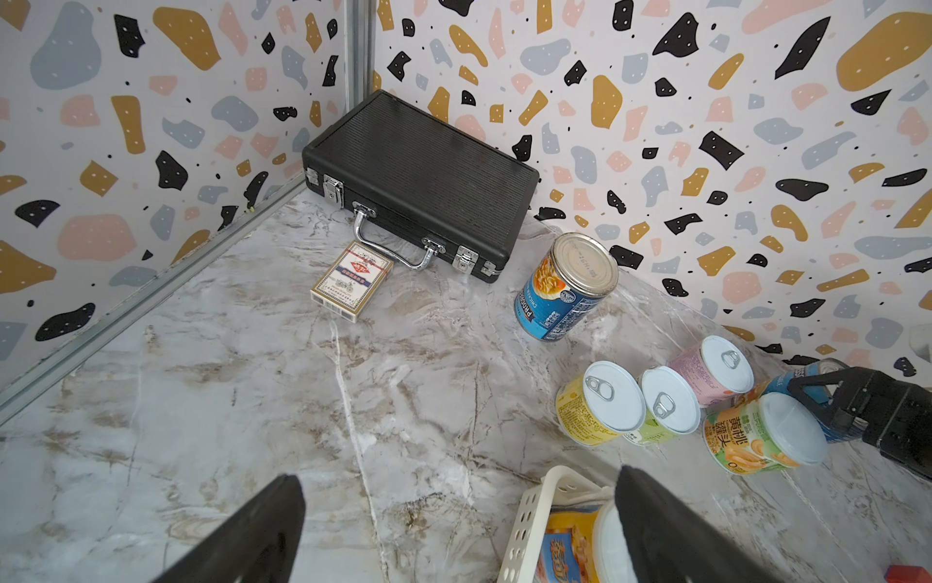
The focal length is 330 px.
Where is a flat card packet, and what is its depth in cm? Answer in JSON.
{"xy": [352, 279], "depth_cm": 38.9}
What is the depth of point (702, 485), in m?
0.398
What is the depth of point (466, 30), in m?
0.450
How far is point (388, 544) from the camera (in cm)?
28.8
